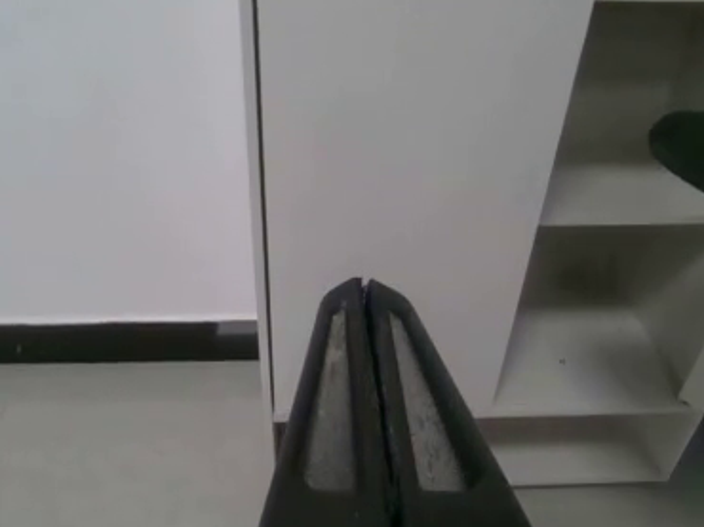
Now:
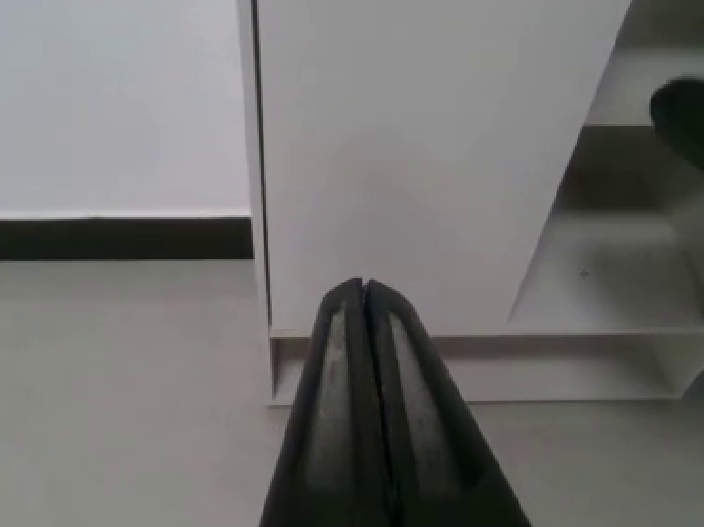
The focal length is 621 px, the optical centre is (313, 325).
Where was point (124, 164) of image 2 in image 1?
[142, 273]
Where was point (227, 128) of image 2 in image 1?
[235, 240]
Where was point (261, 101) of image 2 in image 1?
[267, 208]
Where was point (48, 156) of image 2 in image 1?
[74, 267]
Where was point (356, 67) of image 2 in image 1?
[345, 179]
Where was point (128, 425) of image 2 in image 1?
[138, 513]
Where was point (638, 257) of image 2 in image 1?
[611, 346]
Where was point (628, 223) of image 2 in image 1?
[600, 316]
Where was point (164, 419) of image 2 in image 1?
[173, 507]
